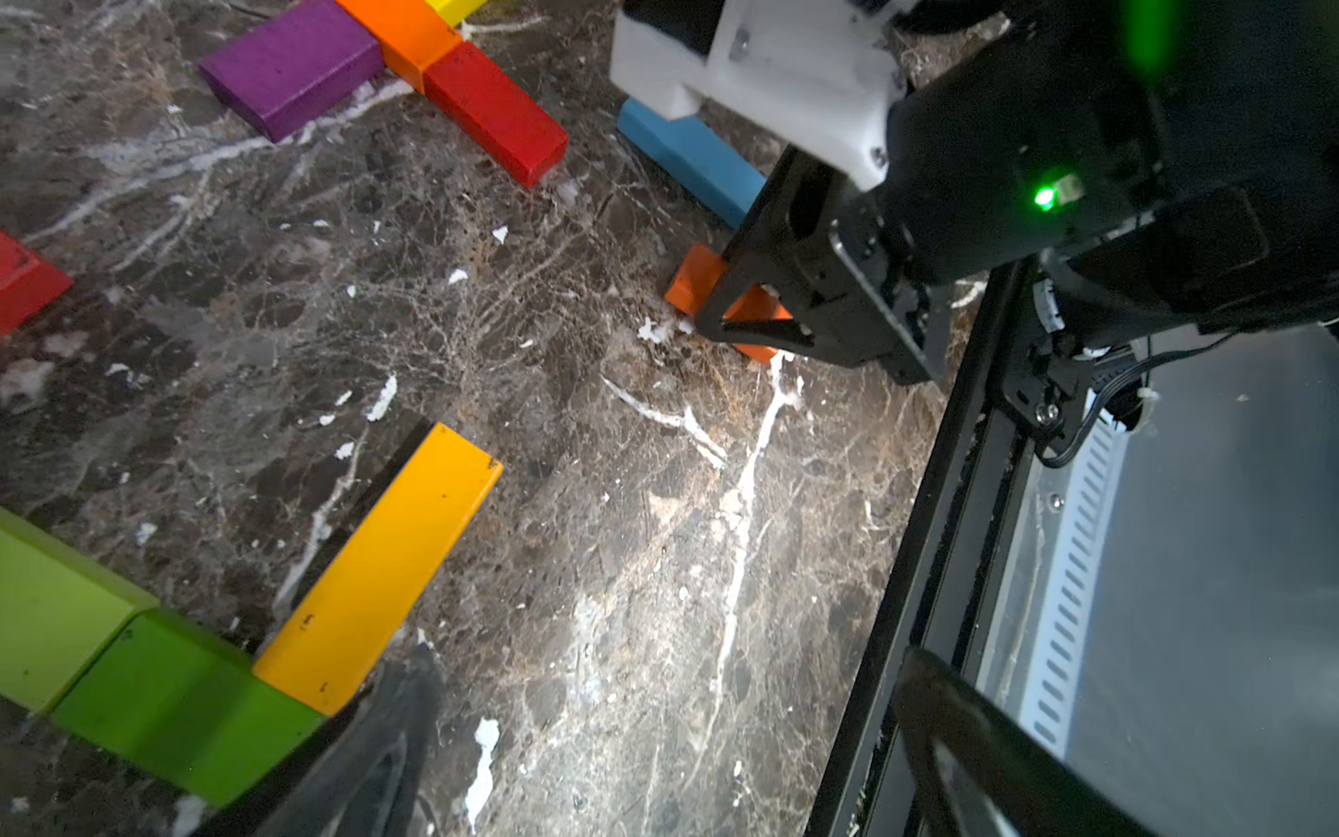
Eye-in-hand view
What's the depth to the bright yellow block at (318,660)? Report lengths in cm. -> 15 cm
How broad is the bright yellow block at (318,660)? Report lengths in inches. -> 1 in
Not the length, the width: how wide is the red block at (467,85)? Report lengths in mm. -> 32 mm
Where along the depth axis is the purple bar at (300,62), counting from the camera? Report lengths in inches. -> 7 in
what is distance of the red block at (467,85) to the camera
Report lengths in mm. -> 211 mm
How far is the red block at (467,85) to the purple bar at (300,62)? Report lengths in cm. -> 6 cm
